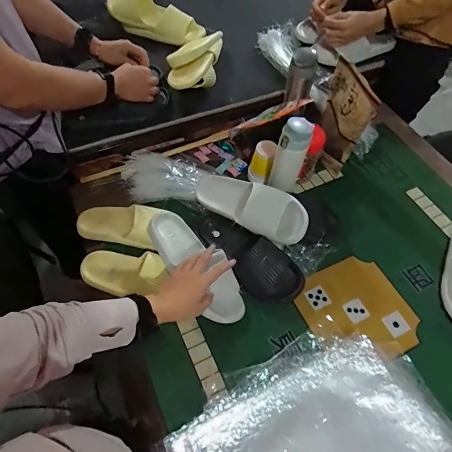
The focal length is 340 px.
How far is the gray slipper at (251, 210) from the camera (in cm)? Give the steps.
Opposite edges: (199, 180), (306, 232)
Physical span across the line of sight ≈ 26.9 cm
Apparent span = sqrt((306 - 199)^2 + (232 - 180)^2) = 119 px
Distance from the camera = focal length * physical span / apparent span = 340 * 26.9 / 119 = 76.9 cm
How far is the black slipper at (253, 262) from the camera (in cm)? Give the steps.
Opposite edges: (201, 216), (294, 297)
Physical span across the line of sight ≈ 26.4 cm
Apparent span = sqrt((294 - 201)^2 + (297 - 216)^2) = 123 px
Distance from the camera = focal length * physical span / apparent span = 340 * 26.4 / 123 = 73.0 cm
